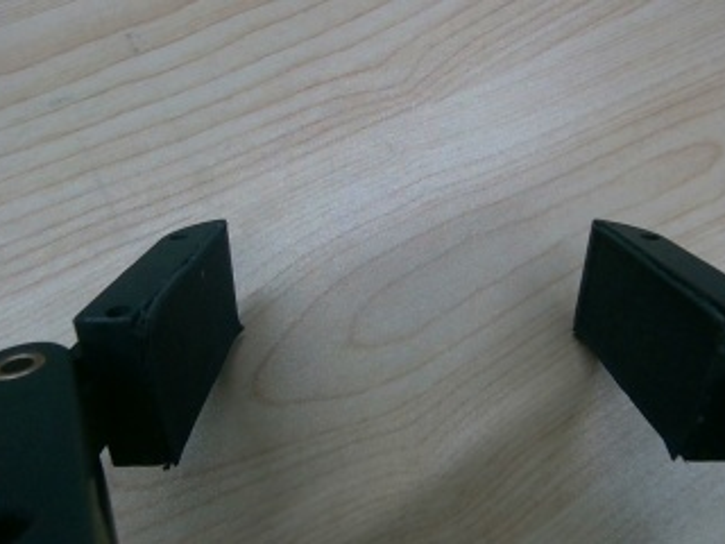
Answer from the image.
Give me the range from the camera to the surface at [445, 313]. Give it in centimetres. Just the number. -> 10.4
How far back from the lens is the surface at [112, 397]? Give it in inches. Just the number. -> 2.7
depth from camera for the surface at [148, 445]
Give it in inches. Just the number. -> 2.8
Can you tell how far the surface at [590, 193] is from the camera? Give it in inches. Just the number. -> 4.6
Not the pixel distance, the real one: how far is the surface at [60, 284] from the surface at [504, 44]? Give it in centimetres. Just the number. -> 12.8
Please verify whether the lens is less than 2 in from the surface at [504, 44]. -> no
